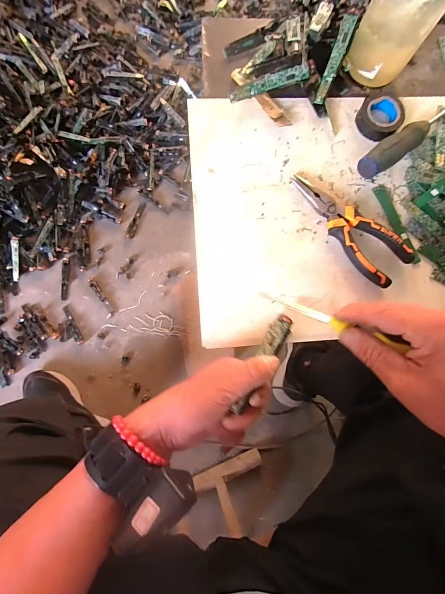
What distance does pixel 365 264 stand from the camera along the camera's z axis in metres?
0.323

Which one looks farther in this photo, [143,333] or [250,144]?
[143,333]

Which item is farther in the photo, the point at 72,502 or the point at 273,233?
the point at 273,233

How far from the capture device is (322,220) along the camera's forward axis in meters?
0.344

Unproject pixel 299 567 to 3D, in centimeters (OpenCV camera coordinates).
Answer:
(8.2, 29.1, 32.4)

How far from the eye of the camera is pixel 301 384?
0.619 metres

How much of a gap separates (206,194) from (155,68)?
711 mm

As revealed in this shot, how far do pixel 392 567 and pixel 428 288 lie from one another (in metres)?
0.276

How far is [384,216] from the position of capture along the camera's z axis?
13.78 inches

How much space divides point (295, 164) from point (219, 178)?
0.302ft

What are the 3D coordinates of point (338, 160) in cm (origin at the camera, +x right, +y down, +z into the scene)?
(13.7, -16.1, 35.7)

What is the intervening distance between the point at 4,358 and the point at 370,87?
2.773ft

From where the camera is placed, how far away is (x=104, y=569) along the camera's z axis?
302 mm

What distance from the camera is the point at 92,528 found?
0.763ft

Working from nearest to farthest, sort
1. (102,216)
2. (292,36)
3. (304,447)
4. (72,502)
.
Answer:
(72,502)
(292,36)
(304,447)
(102,216)

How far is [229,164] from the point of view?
34.5 cm

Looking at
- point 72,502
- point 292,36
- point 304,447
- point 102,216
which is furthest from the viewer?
point 102,216

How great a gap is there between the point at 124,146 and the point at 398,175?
25.65 inches

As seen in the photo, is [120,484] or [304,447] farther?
[304,447]

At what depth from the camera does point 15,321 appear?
70.0 cm

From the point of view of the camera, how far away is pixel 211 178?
1.113 feet

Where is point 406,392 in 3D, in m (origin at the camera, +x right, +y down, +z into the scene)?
(0.126, 0.066, 0.207)

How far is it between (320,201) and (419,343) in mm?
190
